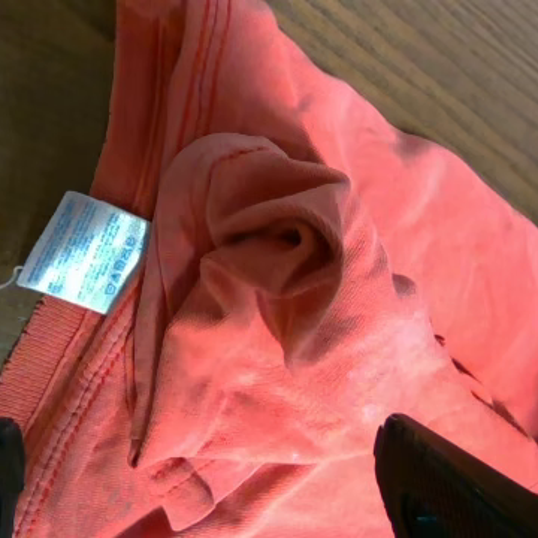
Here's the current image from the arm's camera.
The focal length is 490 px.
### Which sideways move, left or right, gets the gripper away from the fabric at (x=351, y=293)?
Left.

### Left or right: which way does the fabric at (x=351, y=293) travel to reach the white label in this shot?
Left.

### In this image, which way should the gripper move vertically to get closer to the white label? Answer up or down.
Up.

